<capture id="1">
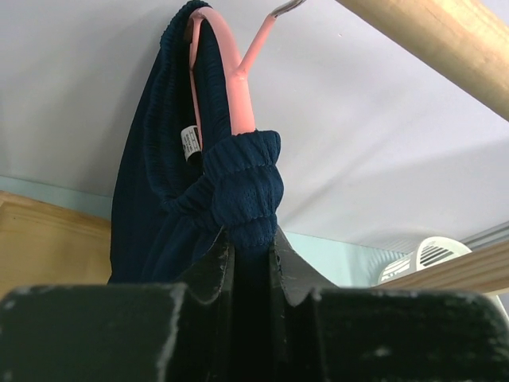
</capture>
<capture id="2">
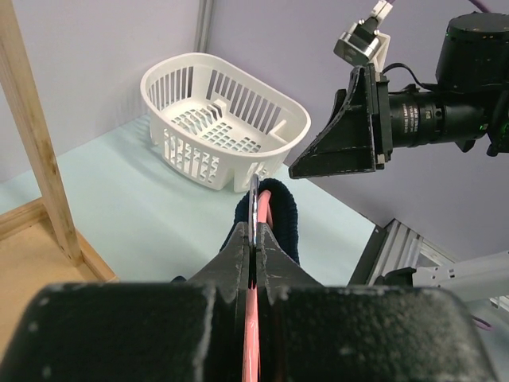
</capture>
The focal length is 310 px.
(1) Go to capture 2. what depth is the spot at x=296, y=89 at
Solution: 82.5 cm
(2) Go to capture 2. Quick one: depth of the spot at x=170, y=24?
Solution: 76.6 cm
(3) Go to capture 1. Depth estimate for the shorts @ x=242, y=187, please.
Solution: 11.8 cm
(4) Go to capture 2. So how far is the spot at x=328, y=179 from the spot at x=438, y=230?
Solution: 32.3 cm
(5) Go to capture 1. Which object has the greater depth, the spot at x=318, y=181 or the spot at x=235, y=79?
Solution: the spot at x=318, y=181
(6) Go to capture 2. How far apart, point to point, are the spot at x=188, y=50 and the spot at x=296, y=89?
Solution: 33.2 cm
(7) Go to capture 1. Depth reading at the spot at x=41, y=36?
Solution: 32.5 cm
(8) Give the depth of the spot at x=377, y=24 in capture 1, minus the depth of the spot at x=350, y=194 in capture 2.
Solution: -78.3 cm
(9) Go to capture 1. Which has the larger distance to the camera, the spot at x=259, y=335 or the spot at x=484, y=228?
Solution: the spot at x=484, y=228
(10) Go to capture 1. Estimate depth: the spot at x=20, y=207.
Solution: 48.5 cm
